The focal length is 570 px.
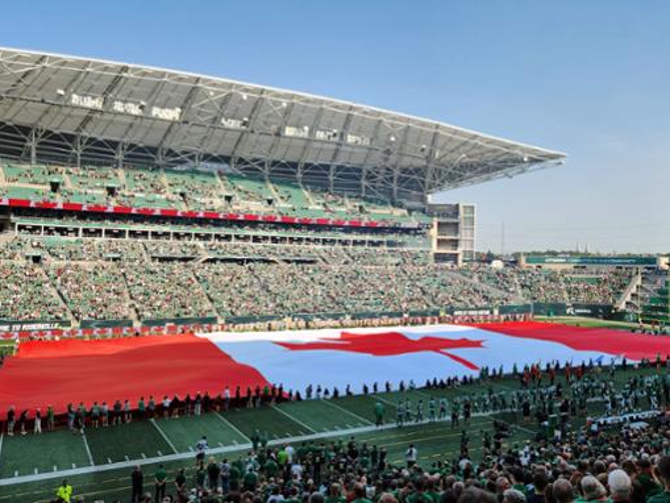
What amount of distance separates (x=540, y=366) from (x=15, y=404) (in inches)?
1103

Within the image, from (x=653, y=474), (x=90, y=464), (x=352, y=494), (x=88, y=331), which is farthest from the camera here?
(x=88, y=331)

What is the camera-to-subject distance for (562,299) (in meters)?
71.1

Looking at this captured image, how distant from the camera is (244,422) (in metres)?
23.7

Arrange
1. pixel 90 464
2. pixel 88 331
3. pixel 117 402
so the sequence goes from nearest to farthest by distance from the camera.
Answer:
1. pixel 90 464
2. pixel 117 402
3. pixel 88 331

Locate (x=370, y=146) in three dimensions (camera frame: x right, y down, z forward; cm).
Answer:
(473, -1384, 7543)

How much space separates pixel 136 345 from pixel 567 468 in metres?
35.4

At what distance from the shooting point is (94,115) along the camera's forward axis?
62098 mm

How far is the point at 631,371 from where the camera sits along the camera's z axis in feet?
112

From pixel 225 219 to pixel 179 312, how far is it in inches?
901

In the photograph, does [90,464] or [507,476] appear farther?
[90,464]

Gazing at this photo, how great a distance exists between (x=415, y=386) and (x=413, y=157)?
53.5 metres

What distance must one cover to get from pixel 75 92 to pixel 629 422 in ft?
184

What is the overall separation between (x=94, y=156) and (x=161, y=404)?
181ft

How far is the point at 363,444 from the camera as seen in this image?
694 inches

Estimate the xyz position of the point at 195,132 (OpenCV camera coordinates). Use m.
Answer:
(-16.77, -14.36, 69.71)

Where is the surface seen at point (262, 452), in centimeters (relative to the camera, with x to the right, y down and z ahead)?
(-222, 620, 1776)

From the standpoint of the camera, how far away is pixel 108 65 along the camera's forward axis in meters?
52.4

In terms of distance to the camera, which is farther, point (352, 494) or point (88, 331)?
point (88, 331)

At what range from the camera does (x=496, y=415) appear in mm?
24828

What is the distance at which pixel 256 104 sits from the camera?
212 feet

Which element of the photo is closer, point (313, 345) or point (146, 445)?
point (146, 445)

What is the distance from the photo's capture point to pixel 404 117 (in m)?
67.3
